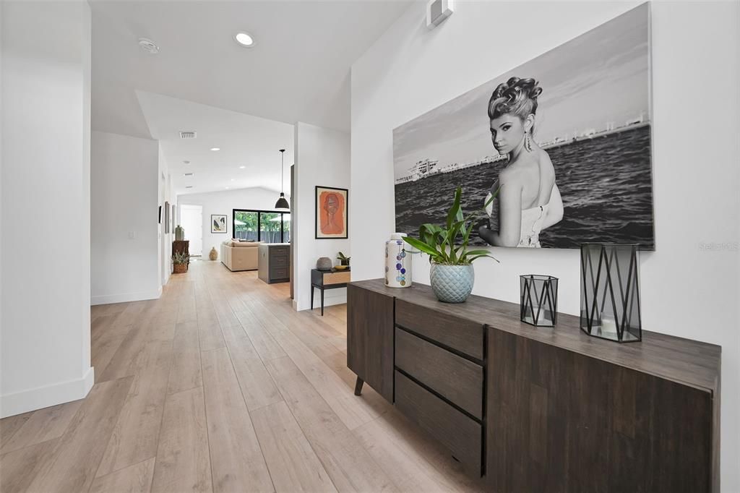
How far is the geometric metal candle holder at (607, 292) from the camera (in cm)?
89.7
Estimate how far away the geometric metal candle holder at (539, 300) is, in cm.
104.6
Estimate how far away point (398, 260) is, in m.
1.74
